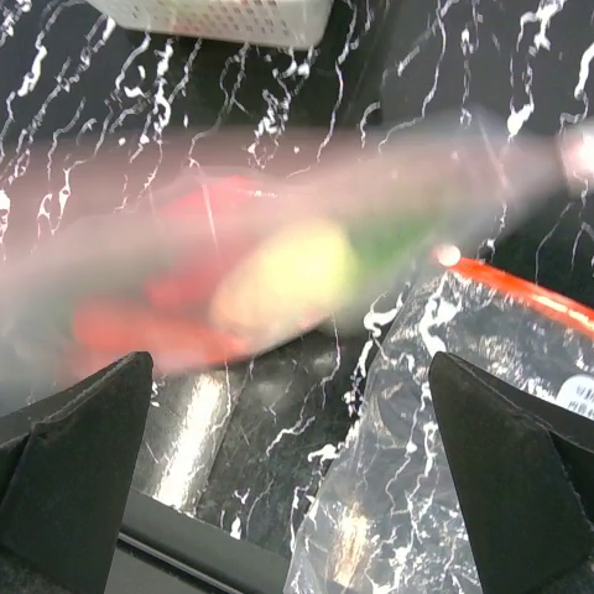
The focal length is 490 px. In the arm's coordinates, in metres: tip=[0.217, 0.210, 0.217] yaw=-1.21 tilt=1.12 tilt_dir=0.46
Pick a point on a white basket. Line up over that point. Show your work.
White basket: at (281, 24)
Where the gripper would land: (351, 396)
Error right in the image ≈ -0.037 m
Error up in the image ≈ 0.272 m
Image right, in the arm's axes = (cos(yaw), sin(yaw)) = (cos(-1.21), sin(-1.21)) = (0.353, -0.936)
Image up, in the arm's axes = (-sin(yaw), cos(yaw)) = (0.936, 0.353)
Move = error right × image right + error up × image up = -0.037 × (0.353, -0.936) + 0.272 × (0.936, 0.353) = (0.242, 0.131) m
New position = tip + move = (0.217, 0.210) + (0.242, 0.131) = (0.459, 0.341) m
Length of the move = √(0.242² + 0.131²) = 0.275 m
Lined up before the move (within 0.02 m)? 0.275 ≥ 0.02, so no
